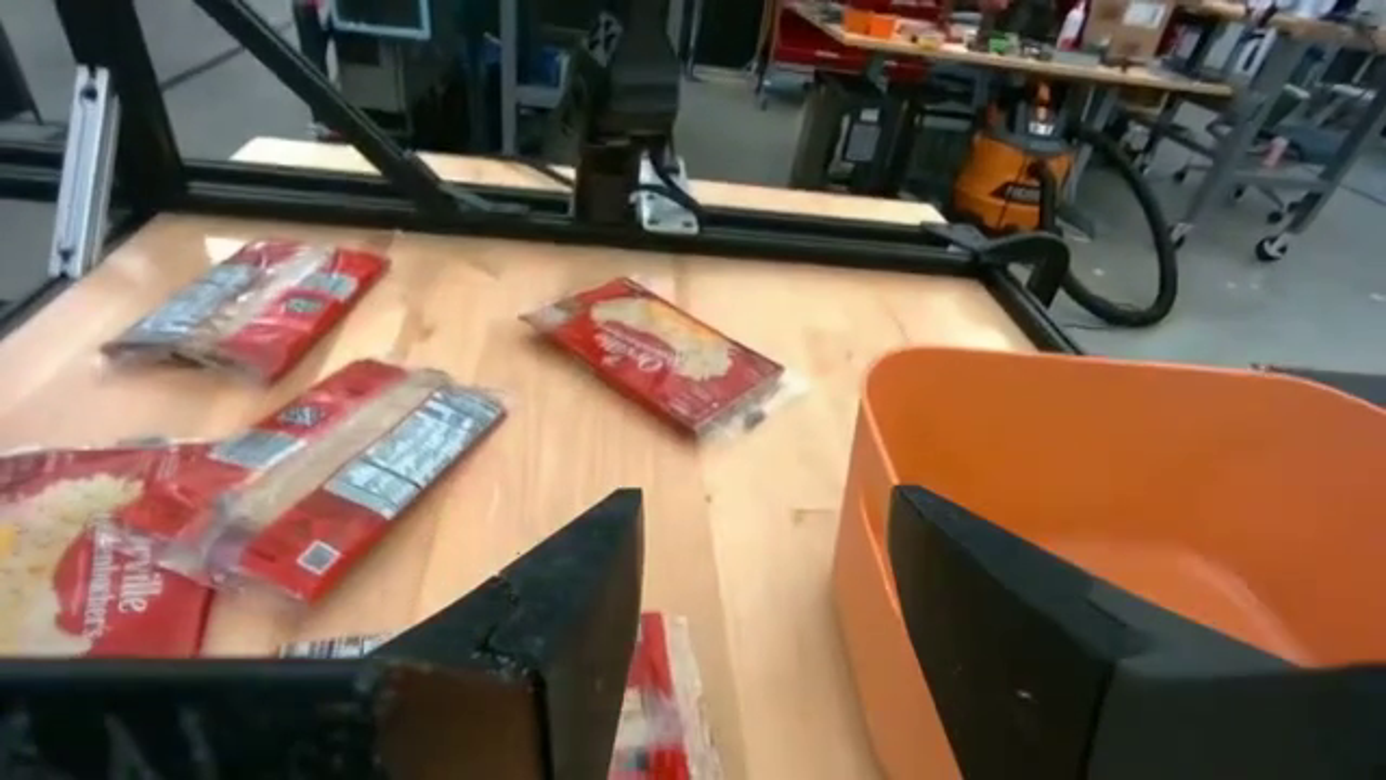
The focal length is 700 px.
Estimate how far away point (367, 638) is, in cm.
29.1
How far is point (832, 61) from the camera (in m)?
3.148
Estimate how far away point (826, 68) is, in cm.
302.9
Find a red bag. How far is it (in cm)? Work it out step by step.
Location: (689, 371)
Edge pixels: (562, 301), (761, 414)
Apparent size = √((761 - 562)² + (414 - 301)²) = 229 px
Actual size ≈ 16.6 cm
Distance from the camera = focal length · actual size / apparent size = 700 · 16.6 / 229 = 50.7 cm
